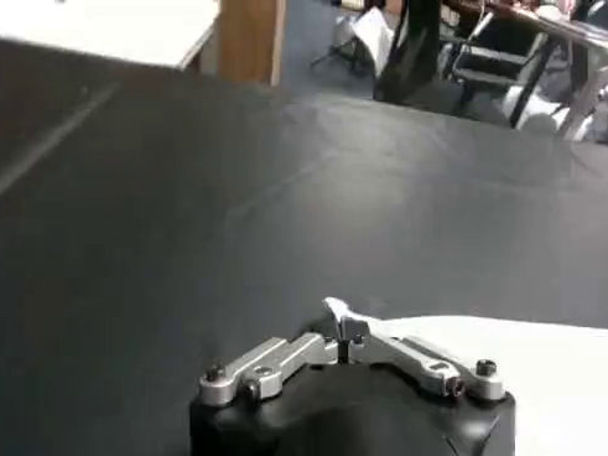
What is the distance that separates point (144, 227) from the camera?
0.28 metres

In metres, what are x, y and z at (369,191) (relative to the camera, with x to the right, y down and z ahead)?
(0.059, -0.032, 0.362)

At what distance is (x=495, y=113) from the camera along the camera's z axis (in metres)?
1.66

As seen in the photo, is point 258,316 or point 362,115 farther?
point 362,115

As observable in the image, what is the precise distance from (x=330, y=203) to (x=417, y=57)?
4.462ft

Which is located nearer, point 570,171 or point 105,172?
point 105,172

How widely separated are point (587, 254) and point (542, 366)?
16.9 centimetres

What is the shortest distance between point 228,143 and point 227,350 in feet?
0.74

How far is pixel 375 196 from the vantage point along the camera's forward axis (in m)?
0.36

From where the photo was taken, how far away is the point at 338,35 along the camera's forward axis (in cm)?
385.5

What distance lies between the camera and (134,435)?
0.576 ft

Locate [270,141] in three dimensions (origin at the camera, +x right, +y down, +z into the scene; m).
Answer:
(-0.032, -0.084, 0.403)

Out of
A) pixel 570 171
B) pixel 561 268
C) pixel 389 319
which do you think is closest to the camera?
pixel 389 319

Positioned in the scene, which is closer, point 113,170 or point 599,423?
point 599,423

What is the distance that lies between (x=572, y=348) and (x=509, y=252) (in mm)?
104

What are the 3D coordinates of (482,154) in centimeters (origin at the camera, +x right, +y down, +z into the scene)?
(20.6, -8.5, 46.2)

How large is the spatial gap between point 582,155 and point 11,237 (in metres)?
0.60

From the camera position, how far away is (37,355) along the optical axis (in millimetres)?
196

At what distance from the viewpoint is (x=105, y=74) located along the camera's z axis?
1.510ft

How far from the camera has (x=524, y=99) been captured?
233.4 cm

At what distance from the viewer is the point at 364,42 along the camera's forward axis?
10.455 ft

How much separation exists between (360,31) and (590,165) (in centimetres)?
307.9

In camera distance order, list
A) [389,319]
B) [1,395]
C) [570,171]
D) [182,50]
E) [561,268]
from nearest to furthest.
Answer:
[1,395] < [389,319] < [561,268] < [570,171] < [182,50]
